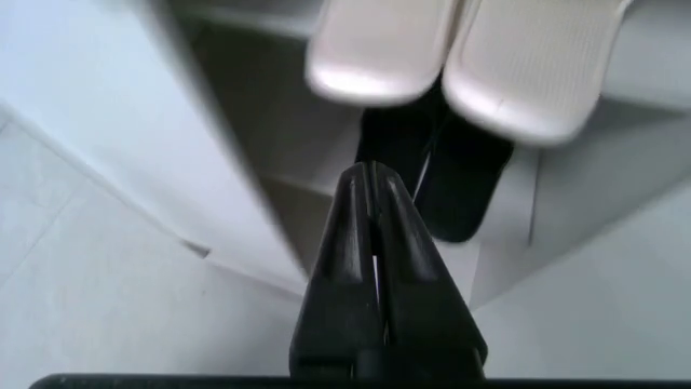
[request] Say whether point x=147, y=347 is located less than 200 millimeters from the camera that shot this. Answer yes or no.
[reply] No
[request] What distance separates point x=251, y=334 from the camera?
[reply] About 294 millimeters
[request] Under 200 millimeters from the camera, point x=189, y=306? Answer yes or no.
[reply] No
